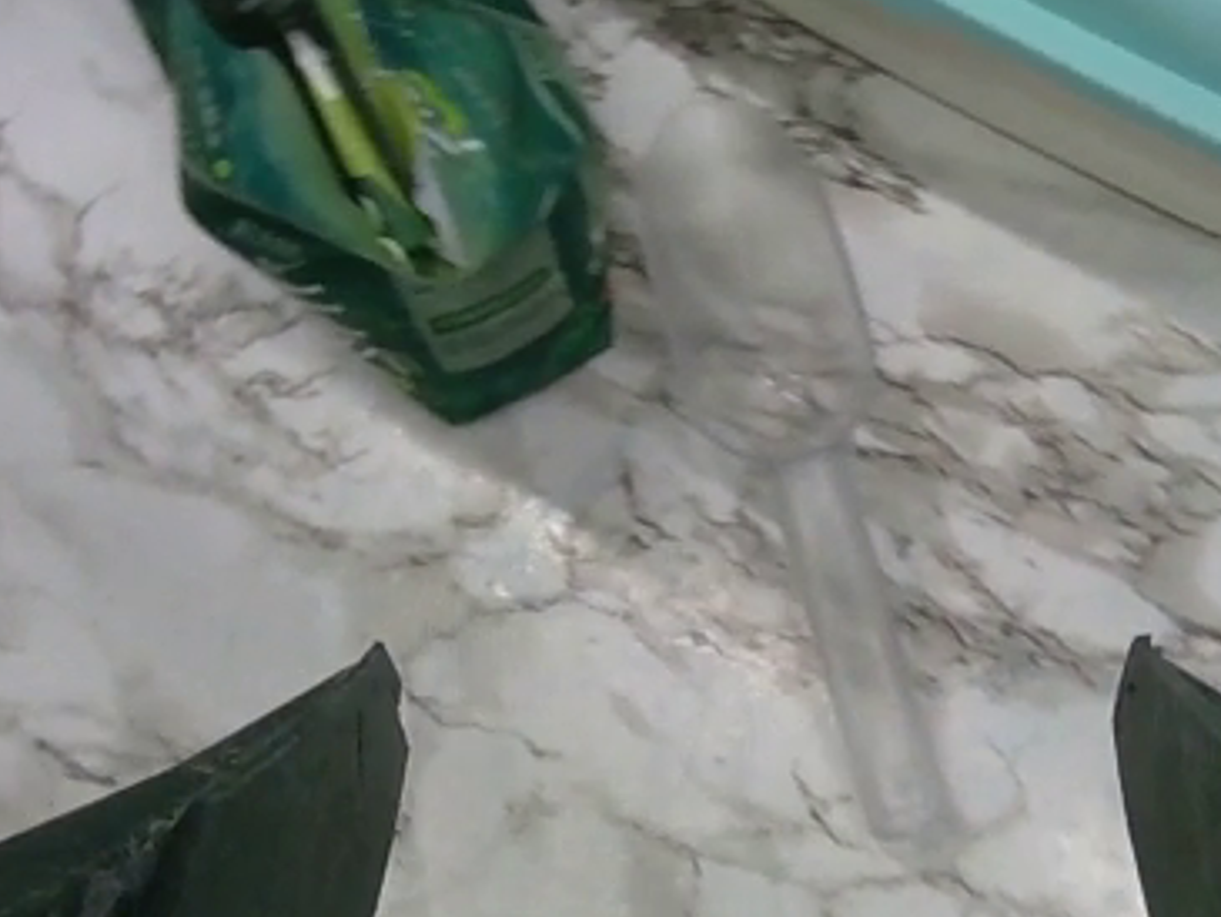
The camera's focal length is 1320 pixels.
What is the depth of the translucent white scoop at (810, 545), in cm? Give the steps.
Actual span ≈ 25.4 cm
Opposite edges: (714, 97), (871, 827)
Span in the image = √((871 - 714)² + (827 - 97)²) = 747 px
Depth = focal length × actual span / span in the image = 1320 × 25.4 / 747 = 44.9 cm
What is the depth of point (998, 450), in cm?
42.4
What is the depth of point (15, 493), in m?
0.438
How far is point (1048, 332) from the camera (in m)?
0.434
